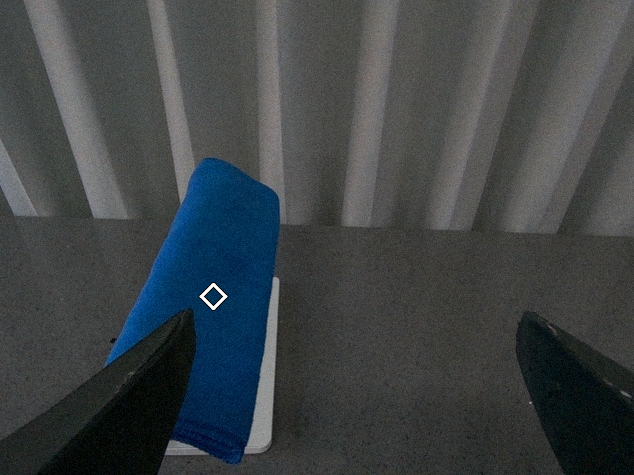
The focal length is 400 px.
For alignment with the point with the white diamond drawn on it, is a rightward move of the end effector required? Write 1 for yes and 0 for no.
0
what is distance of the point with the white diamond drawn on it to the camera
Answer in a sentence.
In camera coordinates, the point with the white diamond drawn on it has a depth of 28.3 cm.
